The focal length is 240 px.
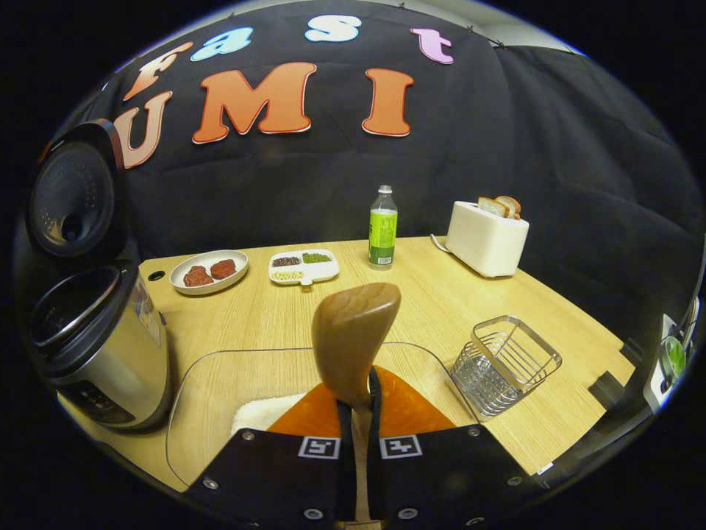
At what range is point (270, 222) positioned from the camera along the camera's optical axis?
2.253 feet

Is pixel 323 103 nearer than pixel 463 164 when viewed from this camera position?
Yes

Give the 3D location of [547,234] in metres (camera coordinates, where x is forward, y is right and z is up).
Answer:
(0.659, 0.731, 0.137)

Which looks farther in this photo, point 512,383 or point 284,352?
point 284,352

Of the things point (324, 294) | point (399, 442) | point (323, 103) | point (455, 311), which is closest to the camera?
point (399, 442)

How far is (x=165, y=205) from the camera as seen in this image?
0.56 m

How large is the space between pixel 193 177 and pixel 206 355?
0.59m

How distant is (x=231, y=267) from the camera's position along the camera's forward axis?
1.716 ft

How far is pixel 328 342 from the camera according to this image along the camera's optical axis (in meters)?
0.08

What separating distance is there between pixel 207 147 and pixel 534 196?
3.782 ft

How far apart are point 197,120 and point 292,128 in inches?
12.26

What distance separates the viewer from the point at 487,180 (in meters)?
0.76

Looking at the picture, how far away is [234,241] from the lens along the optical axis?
0.69 meters

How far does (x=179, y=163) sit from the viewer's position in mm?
509

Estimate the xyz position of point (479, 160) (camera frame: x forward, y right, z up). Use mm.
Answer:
(717, 475, 450)

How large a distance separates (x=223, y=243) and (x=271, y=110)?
19.37 inches

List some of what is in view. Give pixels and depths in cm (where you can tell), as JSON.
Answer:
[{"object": "green-labelled bottle", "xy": [382, 227], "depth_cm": 50.6}, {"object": "wire chopstick holder", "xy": [503, 364]}, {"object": "wooden table", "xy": [429, 294], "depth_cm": 44.7}, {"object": "white toaster", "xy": [487, 235], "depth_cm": 47.4}, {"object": "wooden spoon", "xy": [352, 334], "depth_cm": 7.7}, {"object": "clear container", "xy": [194, 383]}]

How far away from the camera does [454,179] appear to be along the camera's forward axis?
738 mm
